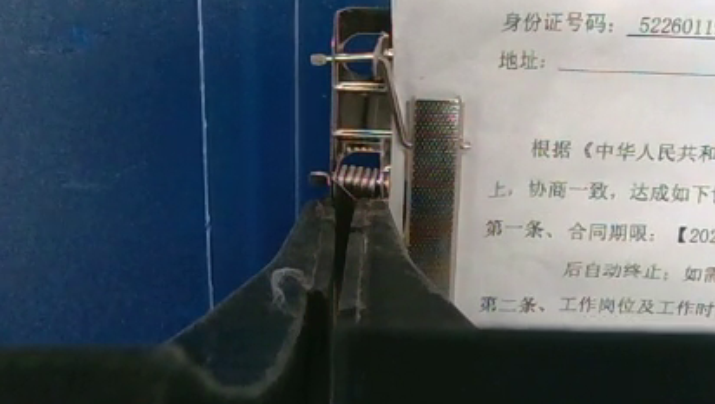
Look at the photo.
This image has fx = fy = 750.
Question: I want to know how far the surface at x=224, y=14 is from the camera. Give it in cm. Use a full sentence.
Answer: The distance from the camera to the surface at x=224, y=14 is 16.9 cm.

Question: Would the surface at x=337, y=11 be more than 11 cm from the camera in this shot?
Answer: yes

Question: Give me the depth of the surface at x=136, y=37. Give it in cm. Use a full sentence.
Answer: Seen from the camera, the surface at x=136, y=37 lies at a depth of 17.2 cm.

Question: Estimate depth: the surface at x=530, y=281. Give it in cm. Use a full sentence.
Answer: The camera's distance to the surface at x=530, y=281 comes out to 17.6 cm.

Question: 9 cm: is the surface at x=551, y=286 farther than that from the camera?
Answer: yes

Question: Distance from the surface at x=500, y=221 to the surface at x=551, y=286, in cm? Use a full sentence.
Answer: The estimated distance from the surface at x=500, y=221 to the surface at x=551, y=286 is 2.0 cm.

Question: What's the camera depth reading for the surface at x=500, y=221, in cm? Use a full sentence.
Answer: The z-distance from the camera to the surface at x=500, y=221 is 17.3 cm.

